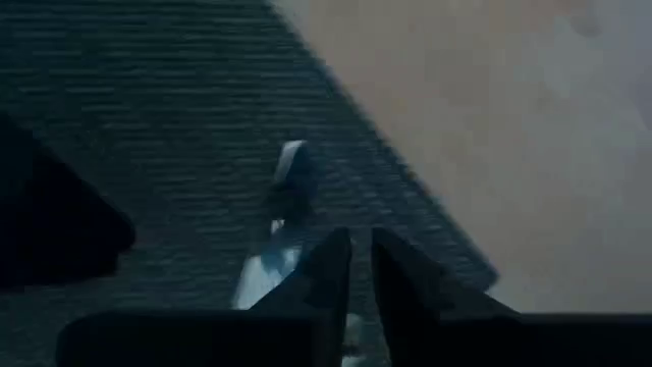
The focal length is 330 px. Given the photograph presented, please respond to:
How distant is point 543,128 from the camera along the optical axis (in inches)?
6.65

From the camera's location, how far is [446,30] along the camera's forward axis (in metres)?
0.167

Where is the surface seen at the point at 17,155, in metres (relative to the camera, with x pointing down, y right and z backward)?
(-0.009, -0.089, -0.094)

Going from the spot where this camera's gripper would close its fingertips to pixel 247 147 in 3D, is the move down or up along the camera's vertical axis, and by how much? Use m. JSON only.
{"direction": "up", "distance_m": 0.038}

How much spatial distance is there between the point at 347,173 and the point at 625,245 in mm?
148

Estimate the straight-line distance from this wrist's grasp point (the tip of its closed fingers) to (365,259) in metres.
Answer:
0.065

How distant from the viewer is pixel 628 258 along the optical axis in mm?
168

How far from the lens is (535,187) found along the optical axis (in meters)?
0.168

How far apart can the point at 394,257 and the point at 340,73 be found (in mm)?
114

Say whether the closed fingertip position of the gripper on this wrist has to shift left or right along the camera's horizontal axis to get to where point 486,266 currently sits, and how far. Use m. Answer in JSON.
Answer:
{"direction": "right", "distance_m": 0.071}

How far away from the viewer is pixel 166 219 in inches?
6.73

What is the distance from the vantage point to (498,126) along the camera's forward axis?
16.8cm

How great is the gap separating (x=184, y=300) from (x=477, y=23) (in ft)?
0.678

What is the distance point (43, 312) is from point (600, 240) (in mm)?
282

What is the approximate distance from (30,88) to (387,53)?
0.579 feet

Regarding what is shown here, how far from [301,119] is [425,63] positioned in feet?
0.230

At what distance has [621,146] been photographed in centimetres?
17.0

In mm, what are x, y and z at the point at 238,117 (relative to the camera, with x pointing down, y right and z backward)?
(-36, -47, -175)

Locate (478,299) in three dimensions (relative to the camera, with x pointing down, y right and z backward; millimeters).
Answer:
(21, 28, -61)

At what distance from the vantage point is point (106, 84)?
165 mm

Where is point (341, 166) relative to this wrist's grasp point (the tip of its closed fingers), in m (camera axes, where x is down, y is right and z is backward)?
(-0.028, -0.003, -0.067)

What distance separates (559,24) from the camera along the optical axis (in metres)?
0.169
